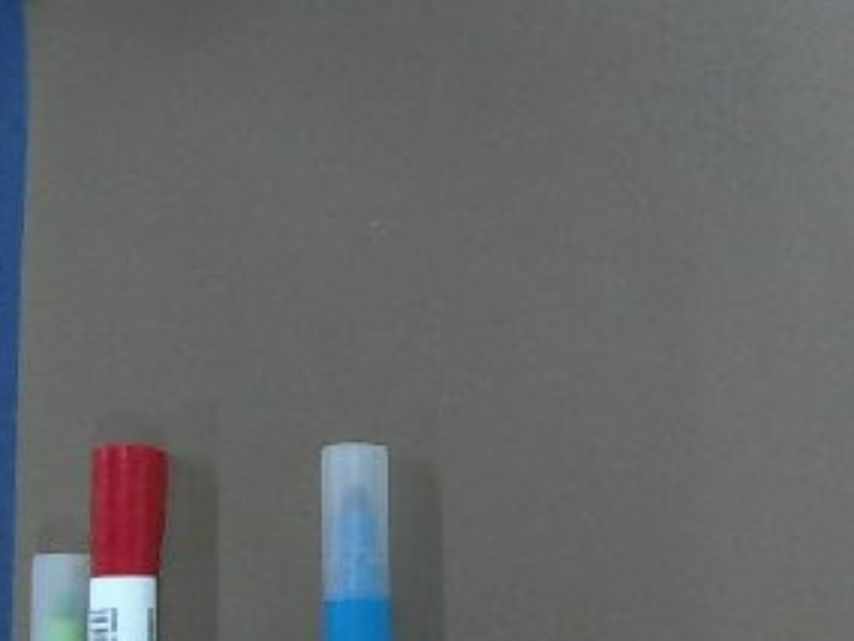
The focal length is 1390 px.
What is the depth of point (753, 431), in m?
0.32
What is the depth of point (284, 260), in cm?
34.0
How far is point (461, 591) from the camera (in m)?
0.32
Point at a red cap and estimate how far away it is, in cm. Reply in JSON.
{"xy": [124, 470], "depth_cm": 32.5}
